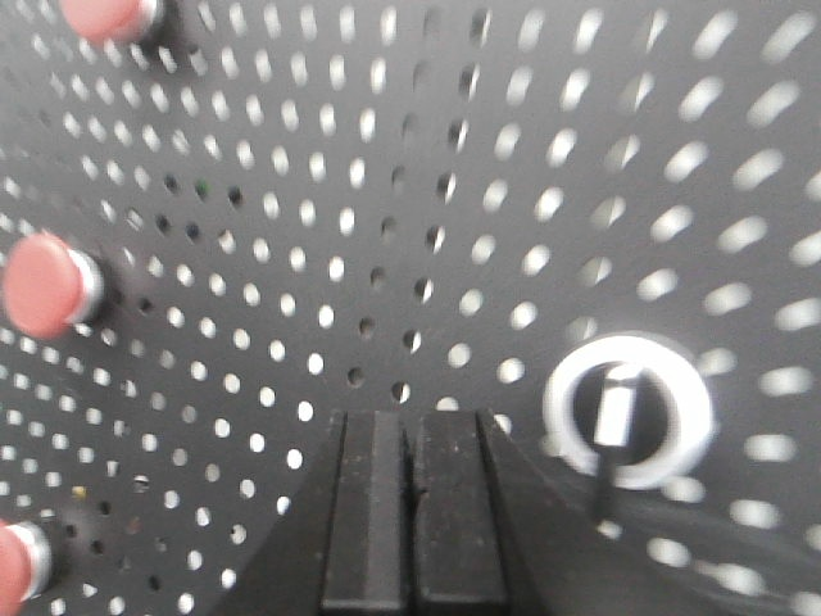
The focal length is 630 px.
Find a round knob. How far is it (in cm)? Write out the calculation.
Pixel: (53, 282)
Edges: (23, 330), (72, 250)
Size in the image = √((72 - 23)² + (330 - 250)²) = 94 px
True size ≈ 3.7 cm
Distance from the camera = focal length × true size / size in the image = 630 × 3.7 / 94 = 24.8 cm
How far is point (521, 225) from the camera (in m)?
0.18
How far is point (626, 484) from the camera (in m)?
0.15
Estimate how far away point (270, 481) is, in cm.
21.3
